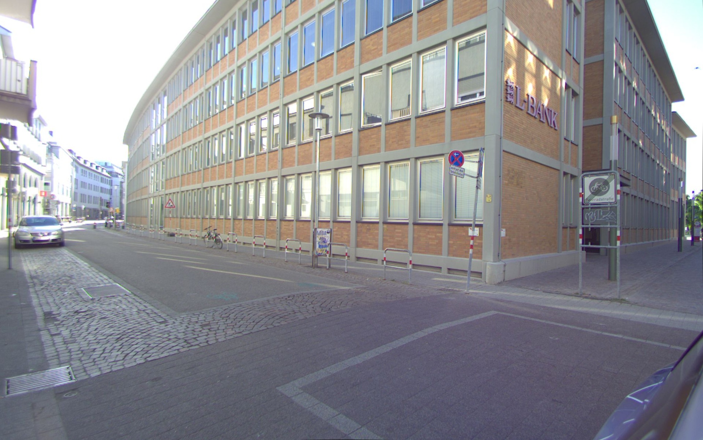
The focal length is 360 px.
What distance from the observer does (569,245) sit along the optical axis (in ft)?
45.6

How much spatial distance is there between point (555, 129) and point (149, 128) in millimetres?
38644

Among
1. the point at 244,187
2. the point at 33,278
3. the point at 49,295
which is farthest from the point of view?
the point at 244,187

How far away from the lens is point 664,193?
30.0 meters

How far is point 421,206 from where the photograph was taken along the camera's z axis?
37.2 feet

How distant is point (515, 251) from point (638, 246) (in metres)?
16.7

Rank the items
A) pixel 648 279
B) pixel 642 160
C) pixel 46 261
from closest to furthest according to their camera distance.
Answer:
pixel 648 279, pixel 46 261, pixel 642 160

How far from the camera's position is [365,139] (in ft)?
42.7

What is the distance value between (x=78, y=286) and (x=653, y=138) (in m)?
34.5

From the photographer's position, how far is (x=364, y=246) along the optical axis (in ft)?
42.4

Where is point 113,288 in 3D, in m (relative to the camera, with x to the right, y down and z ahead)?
(-4.80, 1.44, 7.47)

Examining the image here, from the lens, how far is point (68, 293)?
7133 mm

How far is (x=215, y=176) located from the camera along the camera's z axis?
23002 millimetres

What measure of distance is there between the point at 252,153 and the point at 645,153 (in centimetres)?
2621

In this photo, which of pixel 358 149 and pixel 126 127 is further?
pixel 126 127

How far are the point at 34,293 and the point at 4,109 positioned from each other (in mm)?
6584

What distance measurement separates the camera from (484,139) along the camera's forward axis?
971cm

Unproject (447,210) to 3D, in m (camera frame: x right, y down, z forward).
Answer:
(2.92, -0.14, 10.50)

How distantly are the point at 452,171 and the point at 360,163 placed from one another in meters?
5.45

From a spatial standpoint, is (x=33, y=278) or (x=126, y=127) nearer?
(x=33, y=278)

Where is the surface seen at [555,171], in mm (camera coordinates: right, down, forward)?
(7295, -1496, 12696)

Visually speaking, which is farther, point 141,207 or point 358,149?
point 141,207

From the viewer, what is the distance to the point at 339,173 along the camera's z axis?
14157 millimetres
